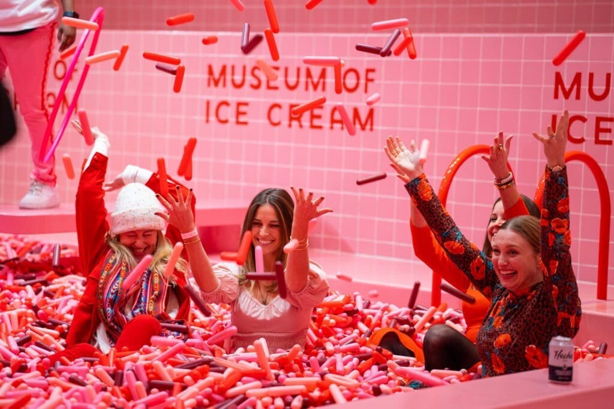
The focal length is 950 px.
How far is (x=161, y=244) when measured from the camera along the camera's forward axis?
4.48 metres

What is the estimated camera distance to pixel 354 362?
4.05m

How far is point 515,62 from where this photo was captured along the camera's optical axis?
6289mm

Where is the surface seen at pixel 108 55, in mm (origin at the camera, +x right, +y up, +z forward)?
(-1040, 778, 4980)

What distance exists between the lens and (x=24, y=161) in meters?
8.37

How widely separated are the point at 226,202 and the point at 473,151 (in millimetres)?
2439

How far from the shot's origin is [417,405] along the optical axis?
2.86 meters

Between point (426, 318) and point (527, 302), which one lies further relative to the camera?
point (426, 318)

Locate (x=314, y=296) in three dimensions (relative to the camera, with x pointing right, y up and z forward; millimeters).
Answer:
(31, -384, 3953)

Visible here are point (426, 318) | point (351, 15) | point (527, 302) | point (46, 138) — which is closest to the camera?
point (527, 302)

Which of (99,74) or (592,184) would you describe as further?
(99,74)

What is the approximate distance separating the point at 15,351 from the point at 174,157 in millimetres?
3661

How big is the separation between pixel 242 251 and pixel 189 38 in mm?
4077

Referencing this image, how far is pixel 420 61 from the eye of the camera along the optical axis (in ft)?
21.8

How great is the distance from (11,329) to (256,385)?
1.80 meters

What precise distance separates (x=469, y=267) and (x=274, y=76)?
6.05ft

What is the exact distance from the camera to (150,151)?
7797mm

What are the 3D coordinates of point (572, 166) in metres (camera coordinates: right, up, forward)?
(1.70, 0.25, 6.08)

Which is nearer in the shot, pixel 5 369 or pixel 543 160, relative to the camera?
pixel 5 369

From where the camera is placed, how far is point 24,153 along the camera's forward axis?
8.36 metres

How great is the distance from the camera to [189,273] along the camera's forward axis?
5.46 meters

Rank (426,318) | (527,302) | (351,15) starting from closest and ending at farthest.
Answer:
(527,302) < (426,318) < (351,15)

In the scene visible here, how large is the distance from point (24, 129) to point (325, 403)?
5.39 m
